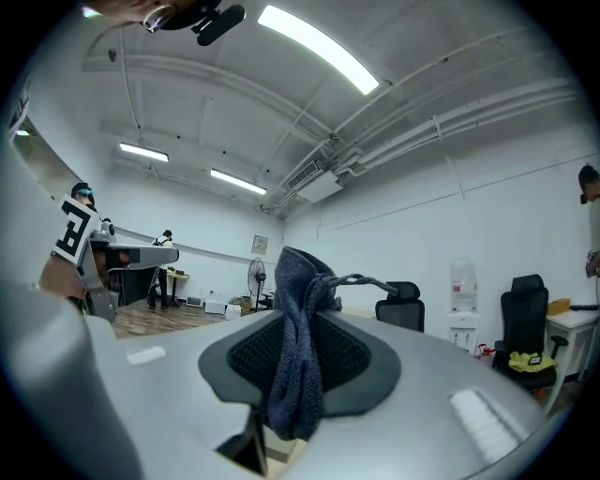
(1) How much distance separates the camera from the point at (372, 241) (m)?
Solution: 2.09 m
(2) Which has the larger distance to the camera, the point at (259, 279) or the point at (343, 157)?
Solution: the point at (259, 279)
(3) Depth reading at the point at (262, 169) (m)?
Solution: 2.97 m
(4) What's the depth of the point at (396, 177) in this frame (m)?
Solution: 1.89 m
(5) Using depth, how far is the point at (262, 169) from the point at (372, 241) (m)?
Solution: 2.75 m
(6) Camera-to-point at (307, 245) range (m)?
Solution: 3.53 m
